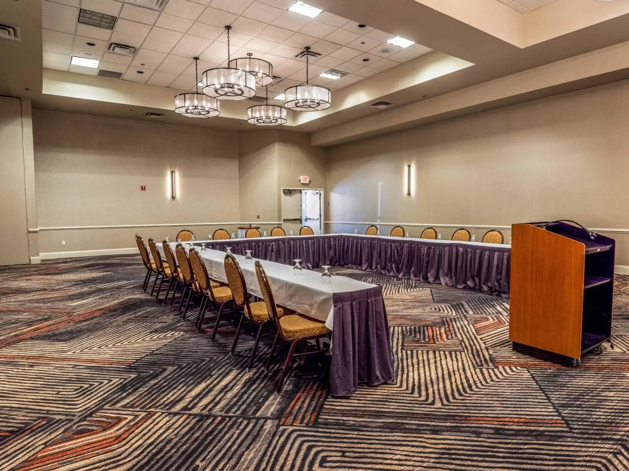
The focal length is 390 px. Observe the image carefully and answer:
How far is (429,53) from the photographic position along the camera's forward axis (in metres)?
7.82

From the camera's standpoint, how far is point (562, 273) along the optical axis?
3123 mm

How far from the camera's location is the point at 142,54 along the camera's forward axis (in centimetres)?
774

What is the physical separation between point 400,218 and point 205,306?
25.2ft

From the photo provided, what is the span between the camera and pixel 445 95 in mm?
8844

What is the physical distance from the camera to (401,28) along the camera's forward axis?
5657 millimetres

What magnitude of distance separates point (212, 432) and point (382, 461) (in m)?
1.01

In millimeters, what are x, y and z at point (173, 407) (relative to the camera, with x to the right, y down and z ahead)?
(-960, 1166, 2630)

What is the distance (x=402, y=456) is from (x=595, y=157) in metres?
7.41

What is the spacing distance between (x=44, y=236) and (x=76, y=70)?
14.5ft

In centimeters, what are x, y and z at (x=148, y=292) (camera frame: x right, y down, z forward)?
(-269, 92, 626)

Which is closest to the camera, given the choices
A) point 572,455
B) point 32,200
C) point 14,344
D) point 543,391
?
point 572,455

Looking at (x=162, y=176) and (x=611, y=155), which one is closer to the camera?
(x=611, y=155)

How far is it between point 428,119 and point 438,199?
2007mm

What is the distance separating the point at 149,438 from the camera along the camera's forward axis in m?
2.27

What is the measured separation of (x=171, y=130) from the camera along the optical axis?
38.9 ft

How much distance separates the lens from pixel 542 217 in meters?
8.02

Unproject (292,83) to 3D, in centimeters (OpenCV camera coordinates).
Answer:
(-56, -377, 964)

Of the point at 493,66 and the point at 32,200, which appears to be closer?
the point at 493,66

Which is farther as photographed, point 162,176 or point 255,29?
point 162,176

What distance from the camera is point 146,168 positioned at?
11547mm

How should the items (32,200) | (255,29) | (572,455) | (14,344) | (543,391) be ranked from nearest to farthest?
1. (572,455)
2. (543,391)
3. (14,344)
4. (255,29)
5. (32,200)

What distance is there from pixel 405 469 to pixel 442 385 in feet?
3.57
